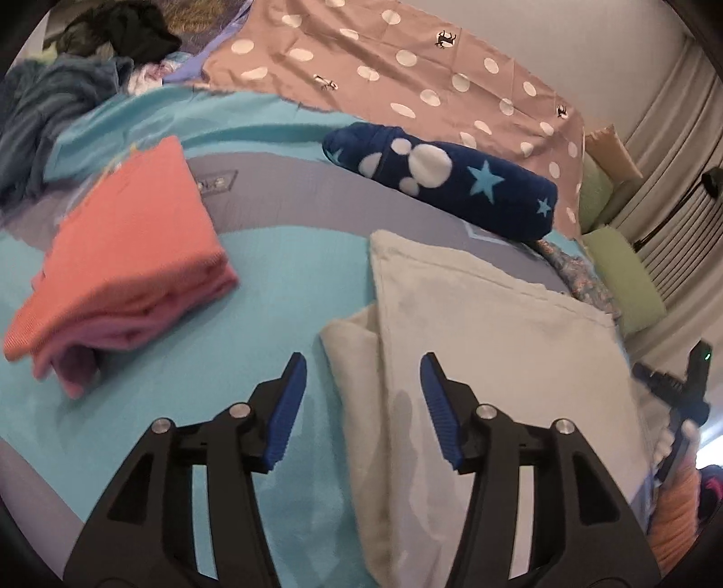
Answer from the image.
The scene depth at the folded coral garment at (127, 253) is one hundred thirty millimetres.
Relative to the camera, the surface at (312, 424) sits at a depth of one hundred thirty-six millimetres.
The straight-line distance between the navy star-print fleece roll at (443, 181) and the folded coral garment at (127, 253) is three hundred sixty-one millimetres.
